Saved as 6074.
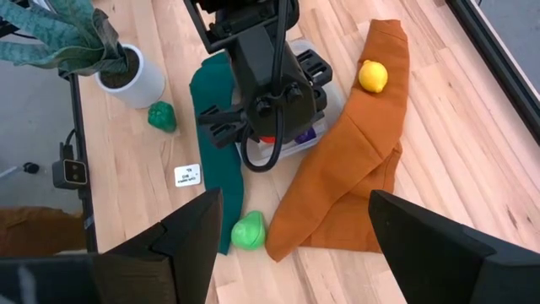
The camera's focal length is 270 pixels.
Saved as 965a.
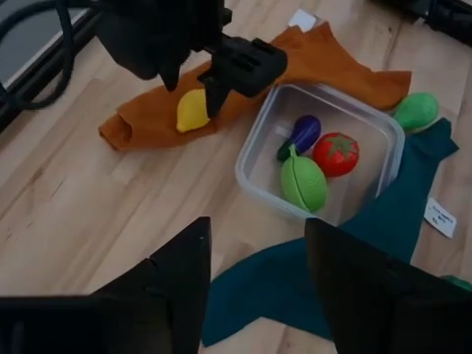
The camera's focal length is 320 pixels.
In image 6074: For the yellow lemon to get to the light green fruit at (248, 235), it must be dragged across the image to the left.
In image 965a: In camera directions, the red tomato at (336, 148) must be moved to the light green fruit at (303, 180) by 4.5 cm to the left, 3.8 cm down and 2.0 cm back.
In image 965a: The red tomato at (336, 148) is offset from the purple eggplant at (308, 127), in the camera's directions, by 2.9 cm to the right, 3.0 cm down and 2.3 cm back.
